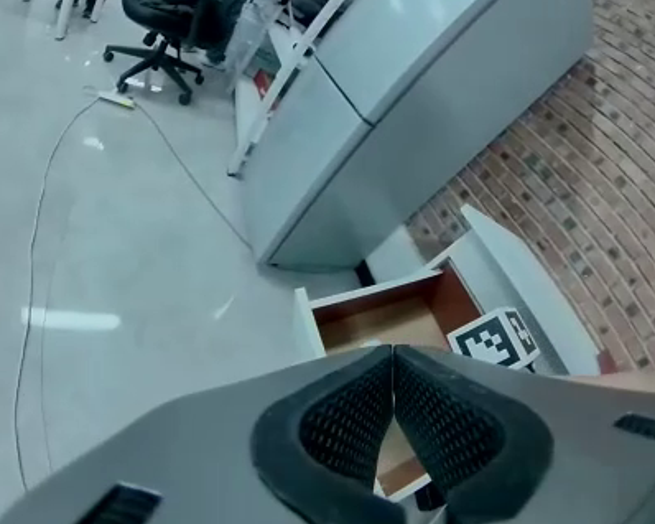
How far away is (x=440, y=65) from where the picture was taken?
45.6 centimetres

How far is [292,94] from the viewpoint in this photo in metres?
0.875

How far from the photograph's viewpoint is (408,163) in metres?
0.765

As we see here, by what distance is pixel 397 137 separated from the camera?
2.129 feet

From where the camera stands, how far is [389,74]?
50.2 cm

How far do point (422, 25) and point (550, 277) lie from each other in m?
0.920

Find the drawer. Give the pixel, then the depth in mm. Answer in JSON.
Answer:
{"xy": [374, 312], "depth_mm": 525}

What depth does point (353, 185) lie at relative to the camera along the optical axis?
2.568ft

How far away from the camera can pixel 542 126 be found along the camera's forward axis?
65.3 cm

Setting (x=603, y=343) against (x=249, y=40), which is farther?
(x=249, y=40)

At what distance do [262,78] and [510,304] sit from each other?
2035 millimetres

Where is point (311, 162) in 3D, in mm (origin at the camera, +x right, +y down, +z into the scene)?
(-56, -303, 736)

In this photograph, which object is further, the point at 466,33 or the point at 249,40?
the point at 249,40

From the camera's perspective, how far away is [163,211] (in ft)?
3.116

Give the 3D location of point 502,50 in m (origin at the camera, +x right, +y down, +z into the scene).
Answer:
(0.454, -0.583, 0.422)

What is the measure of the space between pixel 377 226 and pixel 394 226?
10.8cm

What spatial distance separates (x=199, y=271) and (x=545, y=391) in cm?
101.4

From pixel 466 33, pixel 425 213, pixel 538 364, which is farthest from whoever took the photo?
pixel 425 213

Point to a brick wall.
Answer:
(637, 135)
